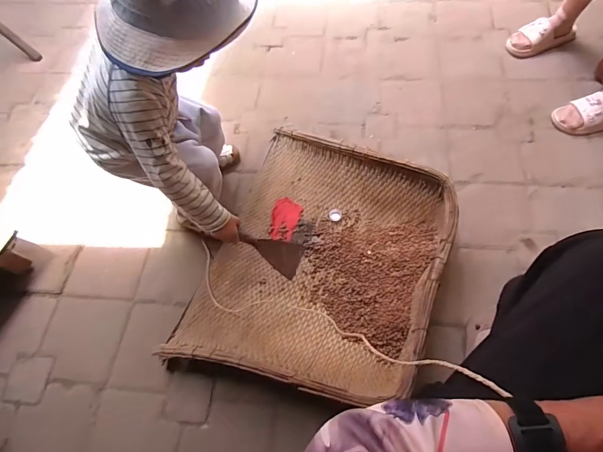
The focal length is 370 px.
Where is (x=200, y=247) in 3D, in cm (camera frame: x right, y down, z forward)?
(-28.8, 6.2, 108.2)

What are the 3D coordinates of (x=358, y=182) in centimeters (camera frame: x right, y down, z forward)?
(15.8, -11.9, 101.6)

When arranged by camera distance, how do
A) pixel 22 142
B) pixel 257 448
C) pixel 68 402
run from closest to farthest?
pixel 257 448, pixel 68 402, pixel 22 142

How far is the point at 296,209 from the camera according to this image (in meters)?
1.04

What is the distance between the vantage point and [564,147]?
1.10 metres

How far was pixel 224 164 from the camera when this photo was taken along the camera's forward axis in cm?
112.4

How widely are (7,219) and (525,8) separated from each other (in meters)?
1.89

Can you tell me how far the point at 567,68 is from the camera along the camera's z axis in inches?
49.52

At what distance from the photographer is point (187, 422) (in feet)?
2.76

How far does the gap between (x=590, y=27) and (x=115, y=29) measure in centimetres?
158.5

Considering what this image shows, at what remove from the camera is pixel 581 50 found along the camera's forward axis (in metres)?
1.31

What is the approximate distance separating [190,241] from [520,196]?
3.038 ft

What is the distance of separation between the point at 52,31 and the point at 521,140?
1993mm

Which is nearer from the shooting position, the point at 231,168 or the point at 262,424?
the point at 262,424

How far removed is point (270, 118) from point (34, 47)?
1.12m

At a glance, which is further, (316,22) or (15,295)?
(316,22)

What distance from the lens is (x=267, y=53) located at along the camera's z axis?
1399mm

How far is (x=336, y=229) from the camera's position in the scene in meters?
1.00

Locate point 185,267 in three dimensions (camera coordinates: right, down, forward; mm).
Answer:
(-323, 115, 1058)

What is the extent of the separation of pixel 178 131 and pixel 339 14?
95.0 centimetres

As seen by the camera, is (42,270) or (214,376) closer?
(214,376)

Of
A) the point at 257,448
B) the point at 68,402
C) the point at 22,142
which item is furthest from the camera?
the point at 22,142

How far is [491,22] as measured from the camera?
54.25 inches
